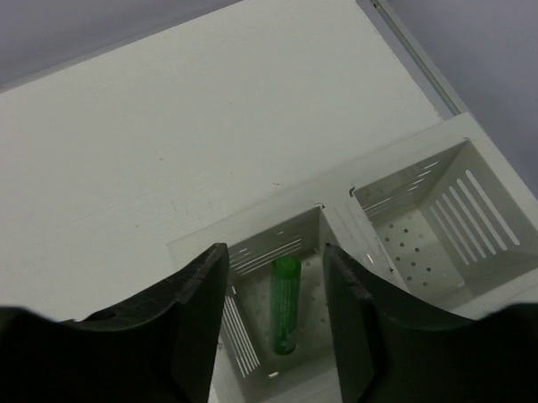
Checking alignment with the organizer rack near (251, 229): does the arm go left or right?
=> Left.
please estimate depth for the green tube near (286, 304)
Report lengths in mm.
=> 243 mm.
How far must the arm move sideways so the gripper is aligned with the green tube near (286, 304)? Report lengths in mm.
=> Right 8 mm.
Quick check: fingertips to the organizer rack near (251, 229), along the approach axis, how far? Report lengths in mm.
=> 29 mm.
